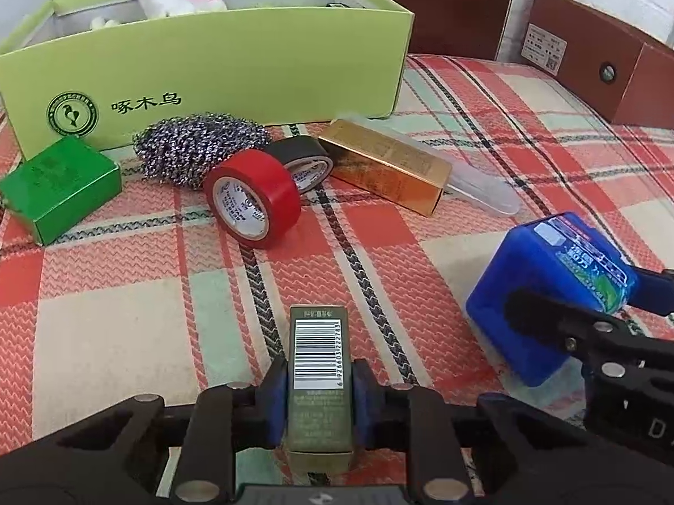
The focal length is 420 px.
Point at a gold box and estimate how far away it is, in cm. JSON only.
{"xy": [371, 160], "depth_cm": 23.8}
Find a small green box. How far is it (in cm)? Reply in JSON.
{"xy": [57, 188], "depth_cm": 20.1}
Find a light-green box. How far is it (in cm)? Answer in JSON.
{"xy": [286, 55], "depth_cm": 24.4}
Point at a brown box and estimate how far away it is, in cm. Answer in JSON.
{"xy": [614, 65], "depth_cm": 34.8}
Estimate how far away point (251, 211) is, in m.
0.210
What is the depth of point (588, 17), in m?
0.354
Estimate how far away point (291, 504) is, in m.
0.058
